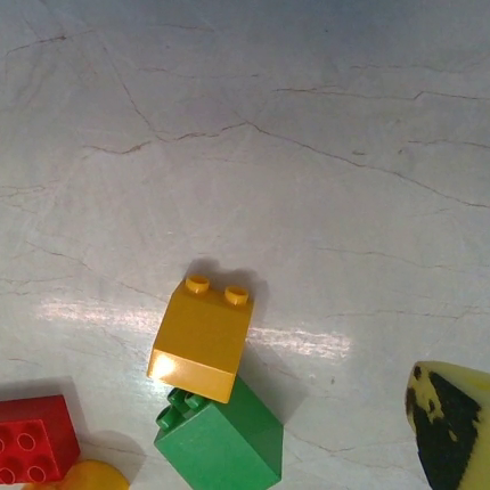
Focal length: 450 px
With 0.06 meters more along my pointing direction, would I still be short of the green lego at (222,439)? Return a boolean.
False

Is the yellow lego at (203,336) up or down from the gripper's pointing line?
Down

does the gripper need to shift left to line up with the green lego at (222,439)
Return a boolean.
False

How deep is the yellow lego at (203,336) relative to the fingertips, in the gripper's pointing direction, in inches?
2.4 inches

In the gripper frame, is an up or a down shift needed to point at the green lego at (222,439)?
Down

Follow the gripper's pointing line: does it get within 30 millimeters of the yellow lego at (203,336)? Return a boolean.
False

